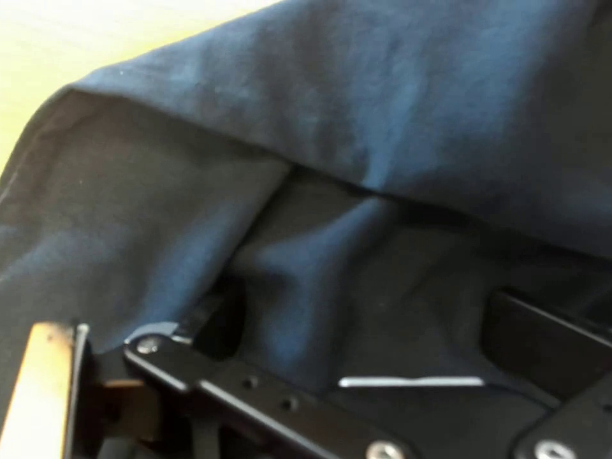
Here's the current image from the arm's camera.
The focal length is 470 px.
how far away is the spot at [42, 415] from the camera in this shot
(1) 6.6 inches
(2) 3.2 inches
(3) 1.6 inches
2

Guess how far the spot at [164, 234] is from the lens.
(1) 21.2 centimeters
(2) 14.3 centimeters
2

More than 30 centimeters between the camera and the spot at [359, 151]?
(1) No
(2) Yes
1

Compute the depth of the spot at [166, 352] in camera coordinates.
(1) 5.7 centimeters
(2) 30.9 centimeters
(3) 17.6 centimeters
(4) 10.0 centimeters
4

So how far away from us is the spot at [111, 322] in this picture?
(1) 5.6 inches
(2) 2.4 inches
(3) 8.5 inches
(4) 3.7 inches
1

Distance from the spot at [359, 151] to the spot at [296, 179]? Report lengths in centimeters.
2.1 centimeters.

